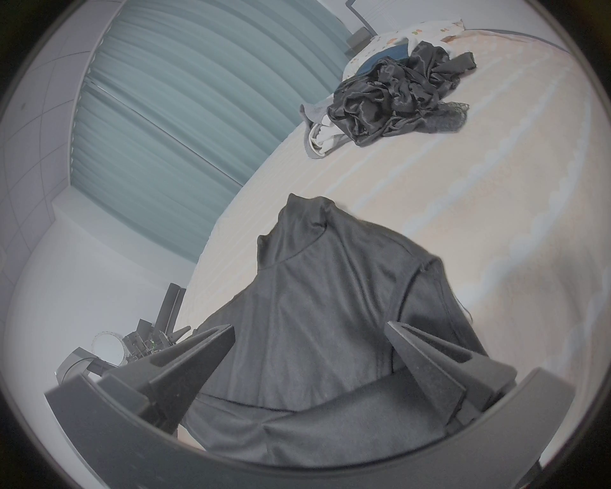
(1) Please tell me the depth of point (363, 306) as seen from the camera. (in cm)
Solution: 13.1 cm
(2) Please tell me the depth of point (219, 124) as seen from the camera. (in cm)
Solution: 117.0 cm
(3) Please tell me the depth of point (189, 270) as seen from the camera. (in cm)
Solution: 225.5 cm
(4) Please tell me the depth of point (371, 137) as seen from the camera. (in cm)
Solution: 23.3 cm
